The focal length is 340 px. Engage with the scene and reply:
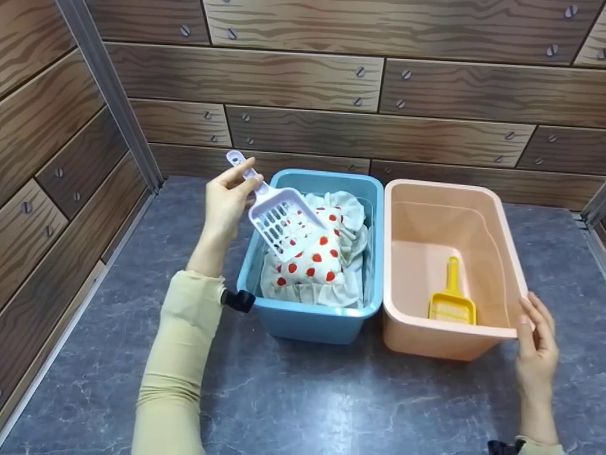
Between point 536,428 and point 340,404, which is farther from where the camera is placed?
point 340,404

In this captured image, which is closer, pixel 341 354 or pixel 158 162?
pixel 341 354

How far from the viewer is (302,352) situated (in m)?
0.650

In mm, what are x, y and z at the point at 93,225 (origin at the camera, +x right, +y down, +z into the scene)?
(-470, -5, 808)

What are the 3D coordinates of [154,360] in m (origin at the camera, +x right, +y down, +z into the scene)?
(-0.181, 0.163, 0.437)

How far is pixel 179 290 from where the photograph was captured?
445 millimetres

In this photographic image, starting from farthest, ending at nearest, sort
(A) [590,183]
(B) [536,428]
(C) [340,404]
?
(A) [590,183]
(C) [340,404]
(B) [536,428]

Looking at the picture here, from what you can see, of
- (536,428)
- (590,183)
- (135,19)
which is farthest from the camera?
(590,183)

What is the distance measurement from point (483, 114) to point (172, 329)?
0.722 m

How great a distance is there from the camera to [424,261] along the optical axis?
2.533ft

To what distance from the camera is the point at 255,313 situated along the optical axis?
0.698m

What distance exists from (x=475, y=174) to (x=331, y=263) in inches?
19.31

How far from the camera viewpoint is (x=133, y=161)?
3.014 ft

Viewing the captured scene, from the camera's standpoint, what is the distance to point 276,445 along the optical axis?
0.558 metres

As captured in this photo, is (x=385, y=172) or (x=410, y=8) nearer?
(x=410, y=8)

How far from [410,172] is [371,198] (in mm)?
217

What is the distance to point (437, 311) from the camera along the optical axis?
684 millimetres

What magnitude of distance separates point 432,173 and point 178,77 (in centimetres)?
64.2

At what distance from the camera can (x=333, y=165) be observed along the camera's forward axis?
87.9cm

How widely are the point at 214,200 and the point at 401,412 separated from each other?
0.463 metres

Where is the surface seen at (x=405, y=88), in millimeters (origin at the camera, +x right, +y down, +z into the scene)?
(217, -292, 704)

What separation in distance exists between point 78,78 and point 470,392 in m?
0.960

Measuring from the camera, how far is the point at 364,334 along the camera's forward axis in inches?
26.45
